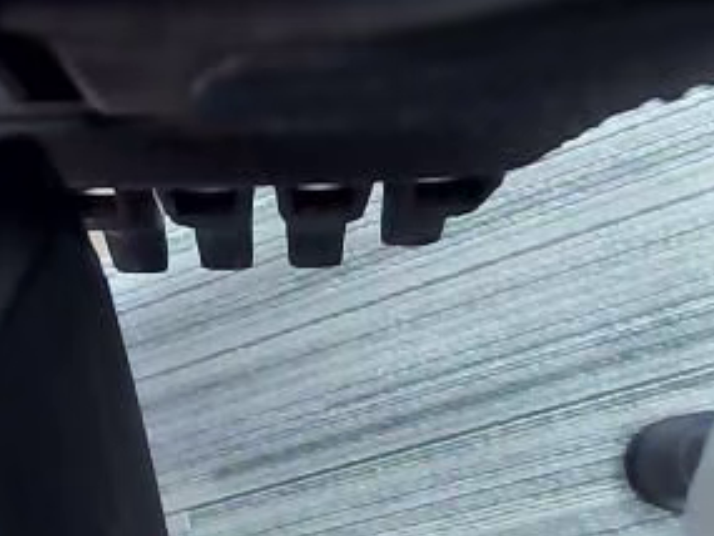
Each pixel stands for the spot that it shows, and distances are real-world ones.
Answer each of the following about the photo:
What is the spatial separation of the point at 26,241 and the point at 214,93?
18 mm

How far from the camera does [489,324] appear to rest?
0.60m

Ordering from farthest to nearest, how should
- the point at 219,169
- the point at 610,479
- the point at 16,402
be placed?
the point at 610,479 → the point at 219,169 → the point at 16,402

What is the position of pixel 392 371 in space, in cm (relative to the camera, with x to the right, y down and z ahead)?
(2.8, 8.3, 60.4)

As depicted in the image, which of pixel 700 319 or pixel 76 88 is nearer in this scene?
pixel 76 88

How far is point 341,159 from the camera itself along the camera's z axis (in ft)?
0.24

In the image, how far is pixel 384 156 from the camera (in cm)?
7.4

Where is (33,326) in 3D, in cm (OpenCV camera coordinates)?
(-2.4, 0.4, 5.3)

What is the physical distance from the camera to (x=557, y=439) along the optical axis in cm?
57.6

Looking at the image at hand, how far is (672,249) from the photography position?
23.66 inches

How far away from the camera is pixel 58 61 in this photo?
0.176 feet

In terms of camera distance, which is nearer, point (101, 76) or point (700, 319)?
point (101, 76)

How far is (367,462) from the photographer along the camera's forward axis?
58.8cm

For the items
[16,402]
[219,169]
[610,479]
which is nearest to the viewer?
[16,402]

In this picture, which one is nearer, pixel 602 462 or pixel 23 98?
pixel 23 98

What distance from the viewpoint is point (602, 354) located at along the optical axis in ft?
1.93

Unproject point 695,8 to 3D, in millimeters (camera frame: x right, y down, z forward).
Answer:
(22, -17, 57)

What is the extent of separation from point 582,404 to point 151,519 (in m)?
0.55

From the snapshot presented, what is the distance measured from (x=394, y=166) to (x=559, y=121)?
0.01m

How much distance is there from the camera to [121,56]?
2.10 inches

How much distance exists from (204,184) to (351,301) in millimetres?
542

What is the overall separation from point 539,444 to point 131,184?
54.0 cm

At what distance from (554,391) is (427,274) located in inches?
5.13
